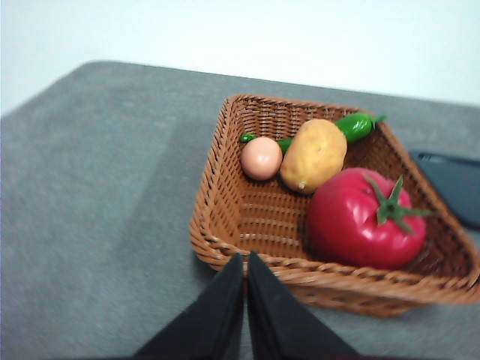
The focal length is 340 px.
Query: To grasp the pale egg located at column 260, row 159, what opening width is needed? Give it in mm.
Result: I'd say 44 mm.
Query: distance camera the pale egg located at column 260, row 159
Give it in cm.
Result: 34.0 cm from the camera.
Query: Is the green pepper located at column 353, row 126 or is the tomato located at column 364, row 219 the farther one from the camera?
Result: The green pepper, I'd say.
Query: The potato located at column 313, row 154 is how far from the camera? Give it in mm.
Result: About 318 mm from the camera.
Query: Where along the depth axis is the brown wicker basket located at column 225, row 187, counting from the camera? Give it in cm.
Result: Depth: 28.6 cm.
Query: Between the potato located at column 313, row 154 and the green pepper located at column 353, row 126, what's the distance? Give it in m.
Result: Roughly 0.113 m.
